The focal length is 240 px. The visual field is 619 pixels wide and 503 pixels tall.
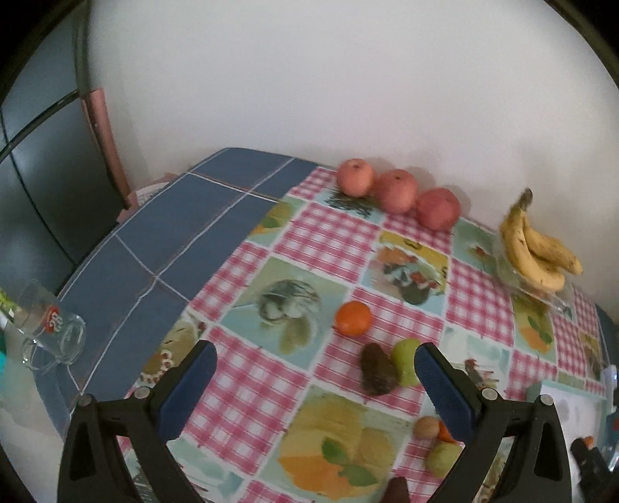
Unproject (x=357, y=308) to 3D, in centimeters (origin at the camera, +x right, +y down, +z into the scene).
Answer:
(4.5, 3.7, 24.0)

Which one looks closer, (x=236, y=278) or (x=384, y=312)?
(x=384, y=312)

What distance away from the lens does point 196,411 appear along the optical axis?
191 millimetres

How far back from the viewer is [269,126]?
0.462 metres

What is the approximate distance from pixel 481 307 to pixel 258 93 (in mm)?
589

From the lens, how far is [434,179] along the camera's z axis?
0.387 meters

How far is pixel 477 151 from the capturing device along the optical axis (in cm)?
30.5

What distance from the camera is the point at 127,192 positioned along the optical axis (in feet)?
3.476

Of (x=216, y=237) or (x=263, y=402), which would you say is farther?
(x=216, y=237)

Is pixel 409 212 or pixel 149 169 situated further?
pixel 149 169

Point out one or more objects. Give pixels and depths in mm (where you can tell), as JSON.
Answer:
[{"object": "small brown fruit", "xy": [426, 428], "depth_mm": 172}, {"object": "drinking glass", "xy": [48, 323]}, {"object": "dark avocado", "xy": [377, 370], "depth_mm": 198}, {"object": "green fruit", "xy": [405, 362], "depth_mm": 203}, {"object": "checked tablecloth", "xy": [333, 236], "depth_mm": 336}, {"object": "clear dish", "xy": [549, 298]}]

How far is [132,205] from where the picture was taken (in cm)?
62.0

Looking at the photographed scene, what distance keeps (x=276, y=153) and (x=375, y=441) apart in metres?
0.570

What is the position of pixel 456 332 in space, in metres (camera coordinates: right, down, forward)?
(0.177, 0.075, 0.250)

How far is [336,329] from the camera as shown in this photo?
25.6 centimetres

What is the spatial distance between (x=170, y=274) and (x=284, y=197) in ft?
0.732

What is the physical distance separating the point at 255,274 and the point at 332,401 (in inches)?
7.03

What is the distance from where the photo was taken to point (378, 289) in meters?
0.287
